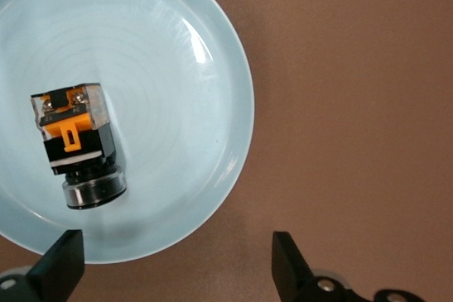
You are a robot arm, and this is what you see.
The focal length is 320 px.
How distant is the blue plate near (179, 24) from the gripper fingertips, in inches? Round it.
5 in
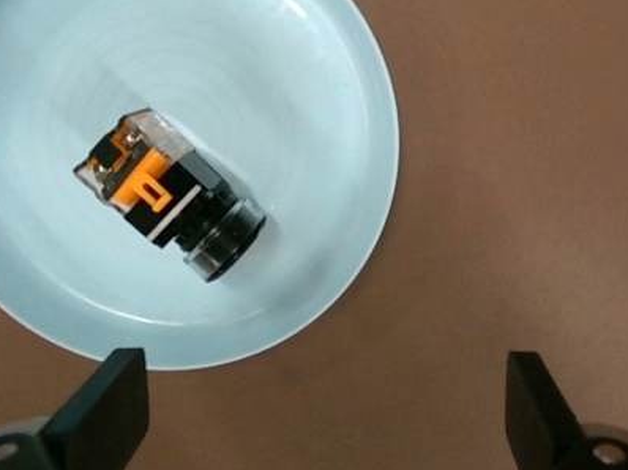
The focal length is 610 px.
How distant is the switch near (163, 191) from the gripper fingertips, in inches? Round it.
4 in
